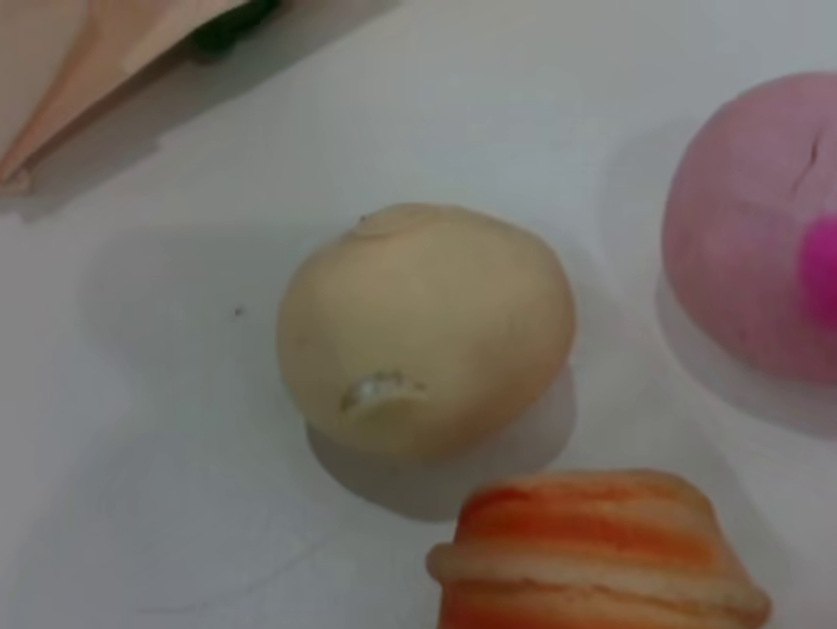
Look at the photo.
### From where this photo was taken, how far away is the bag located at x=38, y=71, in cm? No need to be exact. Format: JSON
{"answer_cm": 25}

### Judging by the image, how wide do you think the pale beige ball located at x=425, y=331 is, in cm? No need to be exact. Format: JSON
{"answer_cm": 6}

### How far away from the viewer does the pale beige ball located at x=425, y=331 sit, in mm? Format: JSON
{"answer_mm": 178}

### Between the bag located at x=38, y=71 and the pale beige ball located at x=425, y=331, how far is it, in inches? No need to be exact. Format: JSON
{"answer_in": 6}

